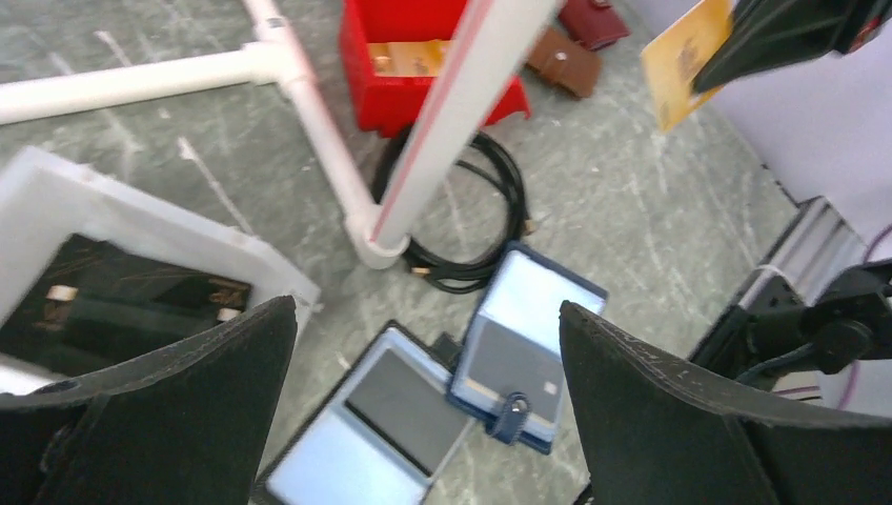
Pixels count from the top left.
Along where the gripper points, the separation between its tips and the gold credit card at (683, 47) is 7.2 inches.
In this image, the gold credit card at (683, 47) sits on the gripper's right.
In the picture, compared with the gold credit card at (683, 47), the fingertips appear lower.
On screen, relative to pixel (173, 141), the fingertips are lower.
